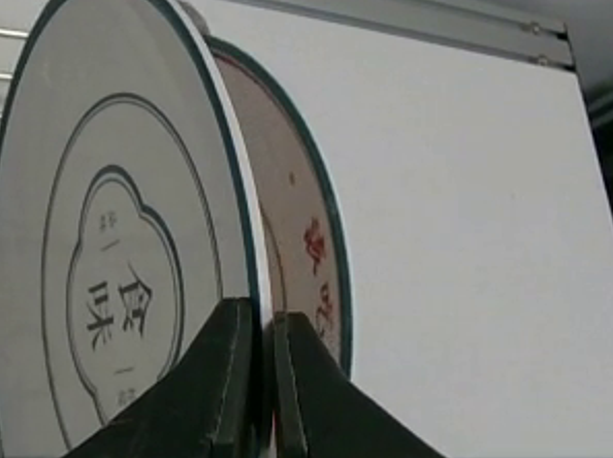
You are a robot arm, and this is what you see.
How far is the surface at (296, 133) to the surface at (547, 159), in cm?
40.3

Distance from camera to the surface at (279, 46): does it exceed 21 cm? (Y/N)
Y

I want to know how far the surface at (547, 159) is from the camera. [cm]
58.2

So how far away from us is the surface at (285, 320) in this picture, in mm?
134

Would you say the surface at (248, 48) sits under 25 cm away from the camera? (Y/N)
N

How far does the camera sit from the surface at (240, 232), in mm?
151

